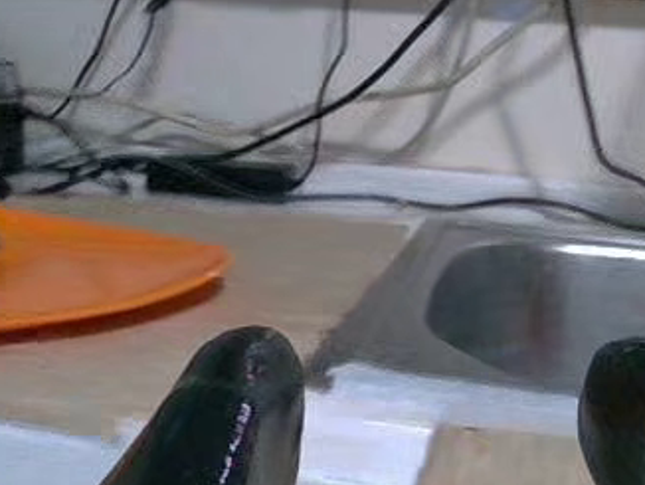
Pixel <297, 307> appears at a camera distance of 40.9 cm.
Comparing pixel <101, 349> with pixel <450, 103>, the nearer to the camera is pixel <101, 349>.
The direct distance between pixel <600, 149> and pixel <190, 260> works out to 43.5 cm.
